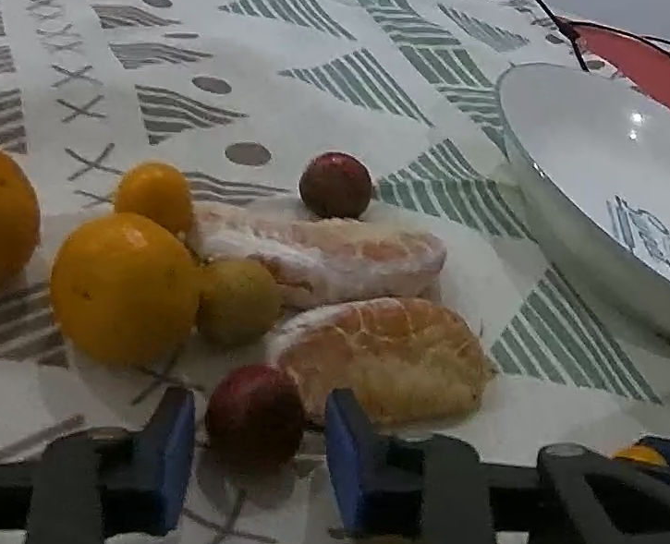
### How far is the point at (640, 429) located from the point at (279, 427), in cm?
13.5 cm

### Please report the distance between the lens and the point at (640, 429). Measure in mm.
217 mm

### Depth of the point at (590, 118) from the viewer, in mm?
355 mm

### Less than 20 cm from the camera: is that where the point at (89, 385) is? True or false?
True

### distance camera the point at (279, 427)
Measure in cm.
15.6 cm

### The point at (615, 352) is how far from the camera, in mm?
244 mm

